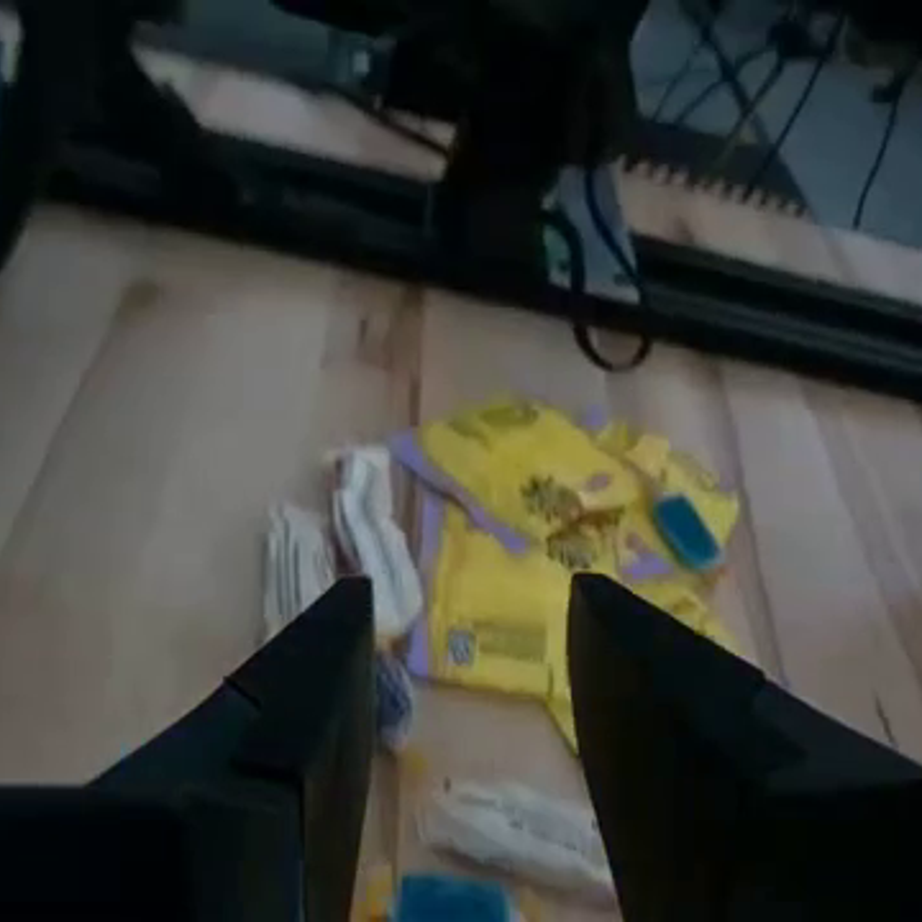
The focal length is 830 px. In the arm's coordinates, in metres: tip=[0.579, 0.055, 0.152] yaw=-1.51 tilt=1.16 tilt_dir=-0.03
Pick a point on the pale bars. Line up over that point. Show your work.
Pale bars: at (382, 546)
Going straight down, the gripper lands: below the picture
Offset right in the picture ≈ 0.018 m
Offset up in the picture ≈ 0.121 m
Picture right, in the arm's axes = (cos(yaw), sin(yaw)) = (cos(-1.51), sin(-1.51)) = (0.061, -0.998)
Picture up, in the arm's axes = (-sin(yaw), cos(yaw)) = (0.998, 0.061)
Move = offset right · picture right + offset up · picture up = 0.018 · (0.061, -0.998) + 0.121 · (0.998, 0.061) = (0.122, -0.011) m
Goal = tip + move = (0.579, 0.055) + (0.122, -0.011) = (0.701, 0.044) m
Distance to move = √(0.122² + (-0.011)²) = 0.122 m
Lined up before the move (within 0.02 m)? 0.122 ≥ 0.02, so no
